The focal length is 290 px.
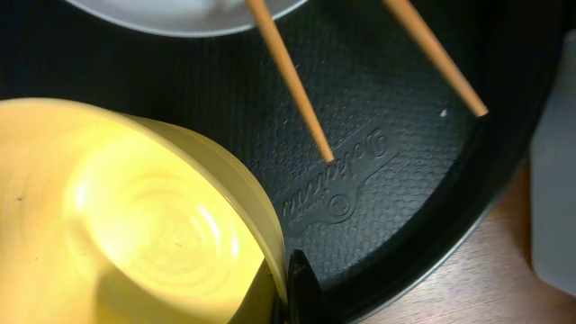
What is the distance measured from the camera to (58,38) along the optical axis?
0.460 feet

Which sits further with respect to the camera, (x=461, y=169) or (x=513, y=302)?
(x=513, y=302)

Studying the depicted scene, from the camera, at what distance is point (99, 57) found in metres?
0.144

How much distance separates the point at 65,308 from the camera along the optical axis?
12.6cm

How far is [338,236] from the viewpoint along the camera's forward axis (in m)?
0.180

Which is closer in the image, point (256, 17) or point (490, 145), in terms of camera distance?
point (256, 17)

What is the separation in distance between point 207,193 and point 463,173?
15.2 cm

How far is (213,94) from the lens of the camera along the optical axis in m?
0.155

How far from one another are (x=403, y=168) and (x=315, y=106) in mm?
67

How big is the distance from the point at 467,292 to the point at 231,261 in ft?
0.564

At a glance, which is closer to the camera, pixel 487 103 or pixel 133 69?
pixel 133 69

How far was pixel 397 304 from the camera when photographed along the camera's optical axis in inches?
7.78

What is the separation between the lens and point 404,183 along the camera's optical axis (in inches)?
7.06

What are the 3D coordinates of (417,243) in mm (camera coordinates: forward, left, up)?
(180, -79, -50)

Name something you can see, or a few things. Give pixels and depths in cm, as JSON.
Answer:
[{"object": "round yellow bowl", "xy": [118, 216], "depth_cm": 13.5}]

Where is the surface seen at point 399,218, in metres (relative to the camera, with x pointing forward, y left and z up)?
(0.183, -0.069, -0.035)

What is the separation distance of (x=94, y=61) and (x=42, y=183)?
2.54 inches

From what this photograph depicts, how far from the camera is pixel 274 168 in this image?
0.167 metres
